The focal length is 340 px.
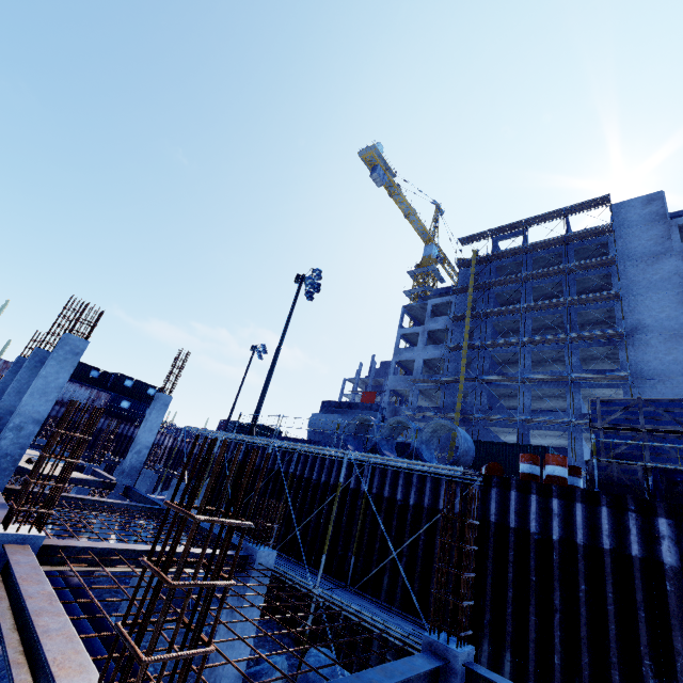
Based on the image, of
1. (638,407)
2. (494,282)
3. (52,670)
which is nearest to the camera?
(52,670)

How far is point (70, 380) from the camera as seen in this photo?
35.4 meters

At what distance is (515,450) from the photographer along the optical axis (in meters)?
26.7

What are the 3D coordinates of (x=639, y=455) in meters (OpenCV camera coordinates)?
(7.73, 2.95, 8.85)

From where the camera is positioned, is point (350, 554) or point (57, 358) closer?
point (57, 358)

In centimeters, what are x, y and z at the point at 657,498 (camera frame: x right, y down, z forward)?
(774, 385, 835)

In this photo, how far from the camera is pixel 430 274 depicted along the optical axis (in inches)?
2591

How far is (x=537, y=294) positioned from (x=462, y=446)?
34.9m

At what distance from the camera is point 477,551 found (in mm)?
9367

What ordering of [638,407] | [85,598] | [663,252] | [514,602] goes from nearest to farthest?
1. [514,602]
2. [638,407]
3. [85,598]
4. [663,252]

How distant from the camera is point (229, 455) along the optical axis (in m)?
18.2

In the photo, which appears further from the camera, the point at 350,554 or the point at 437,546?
the point at 350,554

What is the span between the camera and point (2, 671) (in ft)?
28.6

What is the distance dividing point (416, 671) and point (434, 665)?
53cm

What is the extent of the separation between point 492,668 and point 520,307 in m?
33.9

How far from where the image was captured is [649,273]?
3117 centimetres

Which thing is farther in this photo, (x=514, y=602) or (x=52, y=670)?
(x=514, y=602)

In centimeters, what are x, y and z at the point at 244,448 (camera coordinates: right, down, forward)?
(-502, 557, 1773)

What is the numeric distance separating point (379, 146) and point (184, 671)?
6169 cm

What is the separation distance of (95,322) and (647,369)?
122 ft

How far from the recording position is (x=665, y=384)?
88.4 feet

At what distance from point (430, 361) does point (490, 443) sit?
54.8ft

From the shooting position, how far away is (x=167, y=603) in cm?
223
